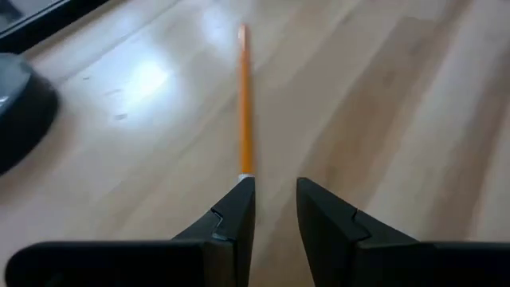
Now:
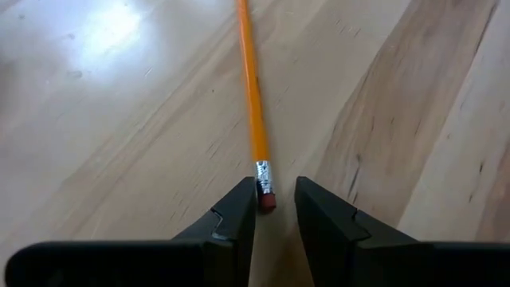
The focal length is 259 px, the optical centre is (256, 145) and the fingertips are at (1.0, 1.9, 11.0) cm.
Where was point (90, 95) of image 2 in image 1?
[129, 132]
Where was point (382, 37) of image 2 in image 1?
[350, 83]
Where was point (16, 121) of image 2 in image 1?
[72, 155]
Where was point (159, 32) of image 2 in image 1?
[184, 83]
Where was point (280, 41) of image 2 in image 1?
[270, 85]
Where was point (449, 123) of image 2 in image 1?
[401, 147]
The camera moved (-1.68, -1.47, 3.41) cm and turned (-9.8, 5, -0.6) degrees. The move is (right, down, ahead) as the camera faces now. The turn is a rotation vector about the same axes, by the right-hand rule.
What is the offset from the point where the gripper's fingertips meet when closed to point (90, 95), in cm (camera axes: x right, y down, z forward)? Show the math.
Same point in image 1: (129, 132)
Lens distortion: small, but the shift is too small to rely on once the turn is undone
Depth: about 13.0 cm
Right of the camera: about -8.5 cm
Down from the camera: about -2.6 cm
Offset = (right, down, depth) - fingertips = (-8.5, -2.6, 13.0) - (1.0, 1.9, 11.0) = (-9.5, -4.5, 2.0) cm
Between the fingers? no
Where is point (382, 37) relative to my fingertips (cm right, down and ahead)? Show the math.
Same point in image 1: (350, 83)
Lens distortion: small
Corrected for the turn = (350, 83) rotated by (9.8, -5, 0.6) degrees = (331, 37)
Disparity in x = 331 - 382 = -51 px
Pixels from centre = 331 - 256 = 75 px
Depth = (focal length * move right - pixels from centre * move ahead) / disparity = (259 * (-1.68) - 75 * 3.41) / (-51) = (-435.12 - 255.75) / (-51) = -690.87 / (-51) = 13.5 cm
Right of the camera: about 6.7 cm
Down from the camera: about -5.7 cm
Offset = (right, down, depth) - fingertips = (6.7, -5.7, 13.5) - (1.0, 1.9, 11.0) = (5.7, -7.6, 2.5) cm
Between the fingers? no
